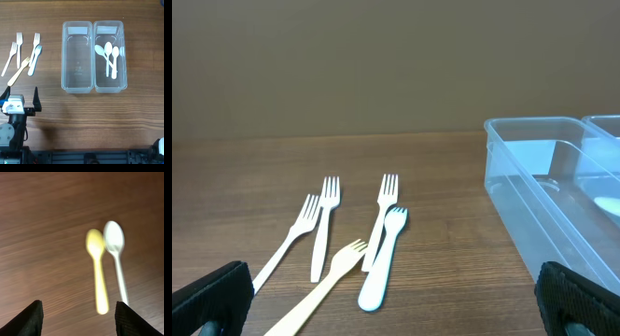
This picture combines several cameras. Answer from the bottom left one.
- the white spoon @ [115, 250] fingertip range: 20.1 cm
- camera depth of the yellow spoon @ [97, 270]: 27.8 cm
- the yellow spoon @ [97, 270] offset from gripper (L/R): 3.3 cm to the right
